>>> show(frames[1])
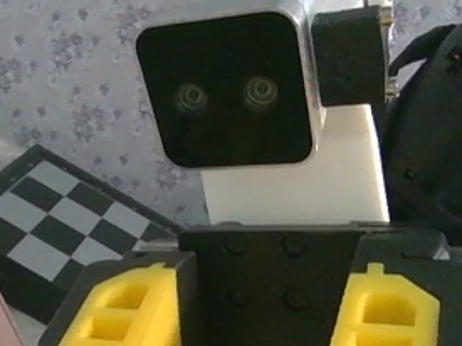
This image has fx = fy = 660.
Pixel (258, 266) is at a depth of 176 mm.
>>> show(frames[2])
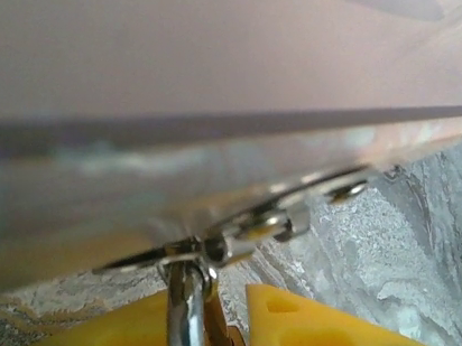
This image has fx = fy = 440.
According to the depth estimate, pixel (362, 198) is 218 mm from the camera.
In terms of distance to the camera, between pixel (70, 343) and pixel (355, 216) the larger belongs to pixel (355, 216).
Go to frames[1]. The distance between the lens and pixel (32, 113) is 787 mm.
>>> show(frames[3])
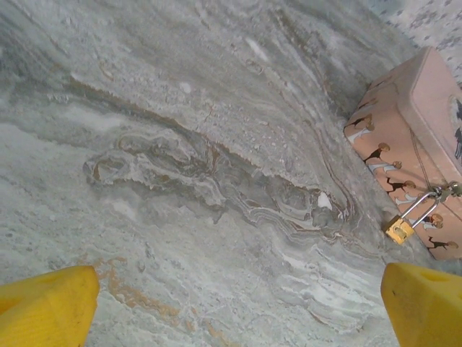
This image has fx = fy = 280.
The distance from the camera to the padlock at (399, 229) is 330 mm.
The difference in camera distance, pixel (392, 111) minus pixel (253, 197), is 59 mm.
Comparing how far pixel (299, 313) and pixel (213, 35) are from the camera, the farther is pixel (213, 35).
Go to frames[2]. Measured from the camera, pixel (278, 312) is 77 mm away.
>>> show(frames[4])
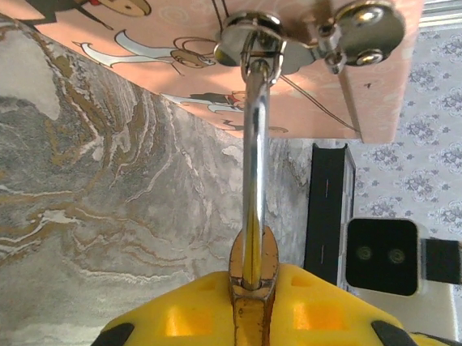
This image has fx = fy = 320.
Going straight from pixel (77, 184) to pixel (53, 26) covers 42 mm.
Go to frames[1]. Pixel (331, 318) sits 174 mm from the camera.
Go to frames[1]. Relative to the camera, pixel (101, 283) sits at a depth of 162 mm.
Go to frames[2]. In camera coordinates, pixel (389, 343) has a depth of 67 mm.
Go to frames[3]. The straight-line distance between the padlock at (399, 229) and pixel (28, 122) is 369 mm.
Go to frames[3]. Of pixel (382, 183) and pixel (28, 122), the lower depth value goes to pixel (28, 122).
